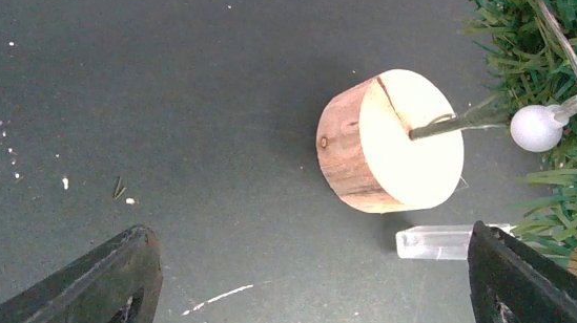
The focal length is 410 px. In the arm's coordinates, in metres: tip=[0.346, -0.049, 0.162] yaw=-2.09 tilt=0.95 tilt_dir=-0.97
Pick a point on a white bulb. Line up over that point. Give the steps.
White bulb: at (536, 130)
Where the gripper would land: (167, 256)
Error right in the image ≈ 0.071 m
Error up in the image ≈ 0.036 m
Image right, in the arm's axes = (cos(yaw), sin(yaw)) = (cos(-2.09), sin(-2.09)) = (-0.496, -0.868)
Image up, in the arm's axes = (-sin(yaw), cos(yaw)) = (0.868, -0.496)
Move = error right × image right + error up × image up = 0.071 × (-0.496, -0.868) + 0.036 × (0.868, -0.496) = (-0.004, -0.079) m
Target = tip + move = (0.346, -0.049) + (-0.004, -0.079) = (0.342, -0.128) m
Distance to move = √((-0.004)² + (-0.079)²) = 0.079 m
Lined up to begin with (within 0.02 m)? 0.079 ≥ 0.02, so no
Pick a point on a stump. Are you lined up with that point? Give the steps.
Stump: at (379, 171)
Where the gripper would land: (167, 256)
Error right in the image ≈ 0.107 m
Error up in the image ≈ 0.050 m
Image right, in the arm's axes = (cos(yaw), sin(yaw)) = (cos(-2.09), sin(-2.09)) = (-0.496, -0.868)
Image up, in the arm's axes = (-sin(yaw), cos(yaw)) = (0.868, -0.496)
Move = error right × image right + error up × image up = 0.107 × (-0.496, -0.868) + 0.050 × (0.868, -0.496) = (-0.010, -0.118) m
Target = tip + move = (0.346, -0.049) + (-0.010, -0.118) = (0.336, -0.167) m
Distance to move = √((-0.010)² + (-0.118)²) = 0.118 m
Lined up (within 0.02 m)? 0.118 ≥ 0.02, so no
